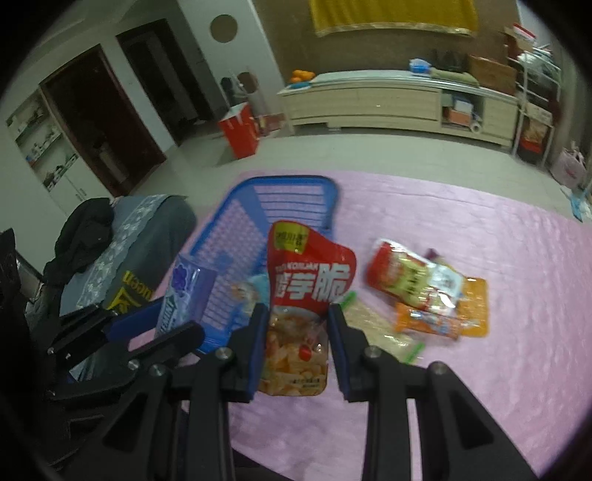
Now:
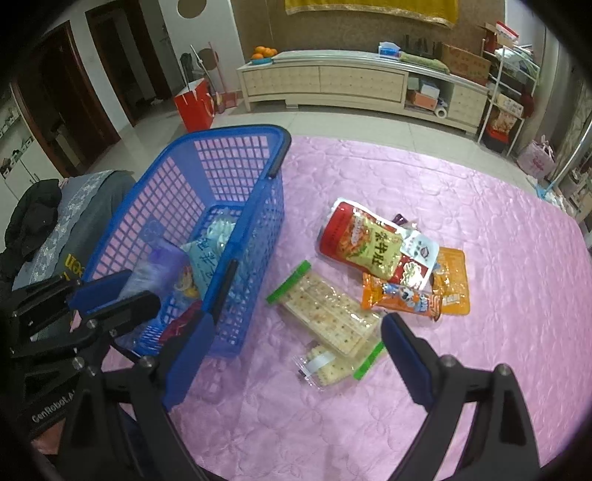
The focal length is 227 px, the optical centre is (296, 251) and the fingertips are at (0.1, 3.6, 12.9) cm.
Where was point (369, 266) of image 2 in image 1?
[403, 296]
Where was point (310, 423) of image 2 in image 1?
[347, 422]
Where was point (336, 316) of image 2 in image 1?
[375, 336]
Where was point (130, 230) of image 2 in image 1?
[204, 262]
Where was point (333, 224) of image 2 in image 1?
[375, 260]
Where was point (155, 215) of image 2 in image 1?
[224, 249]
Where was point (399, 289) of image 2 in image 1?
[425, 315]
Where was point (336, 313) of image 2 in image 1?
[375, 334]
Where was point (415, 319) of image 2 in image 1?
[439, 340]
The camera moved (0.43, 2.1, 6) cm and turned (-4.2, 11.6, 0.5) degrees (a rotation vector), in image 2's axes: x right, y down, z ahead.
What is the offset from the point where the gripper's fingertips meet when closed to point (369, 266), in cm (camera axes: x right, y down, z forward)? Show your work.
Match in image 1: (403, 296)
Lens distortion: too large to triangulate
Estimated depth ≈ 24.0 cm
Right of the camera ≈ 8.0 cm
Down from the camera ≈ 1.7 cm
From the fingertips = (right, down, depth) − fingertips = (8.0, 1.7, 24.0) − (0.1, 3.6, 12.9) = (7.9, -1.9, 11.1) cm
Is that point where the fingertips would close? no
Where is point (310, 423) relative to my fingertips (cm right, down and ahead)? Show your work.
Match in image 1: (347, 422)
Lens distortion: too large to triangulate
Estimated depth ≈ 17.9 cm
Right of the camera ≈ 1.4 cm
Down from the camera ≈ 17.2 cm
From the fingertips = (right, down, depth) − fingertips = (1.4, 17.2, 17.9) − (0.1, 3.6, 12.9) = (1.3, 13.6, 5.0) cm
Is that point where the fingertips would close? no
